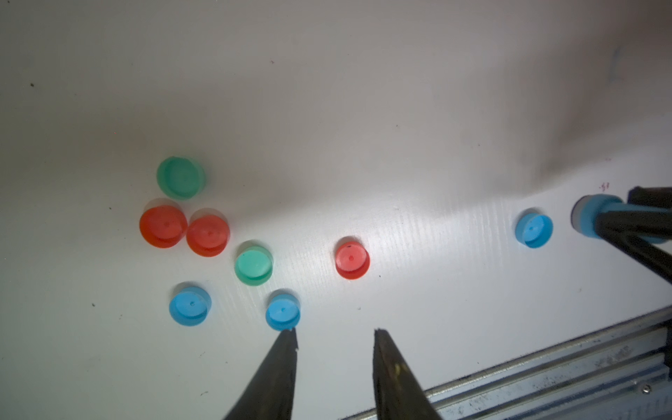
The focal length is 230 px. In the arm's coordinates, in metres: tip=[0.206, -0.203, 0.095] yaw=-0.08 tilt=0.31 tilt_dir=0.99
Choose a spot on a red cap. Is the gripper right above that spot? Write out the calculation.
Red cap: pixel (162, 221)
Going straight down, the gripper lands at: (318, 257)
Error right in the picture: about -0.104 m
Error up in the picture: about 0.031 m
Picture right, in the arm's axes = (cos(yaw), sin(yaw)) = (cos(-0.08), sin(-0.08)) = (0.997, -0.080)
Picture up, in the arm's axes = (-sin(yaw), cos(yaw)) = (0.080, 0.997)
Move = error right * picture right + error up * picture up = -0.104 * (0.997, -0.080) + 0.031 * (0.080, 0.997) = (-0.101, 0.039) m
Target = tip + move = (0.206, -0.203) + (-0.101, 0.039) = (0.105, -0.164) m
Distance to move = sqrt((-0.101)^2 + 0.039^2) = 0.108 m
Lined up (within 0.02 m)? 0.108 >= 0.02, so no
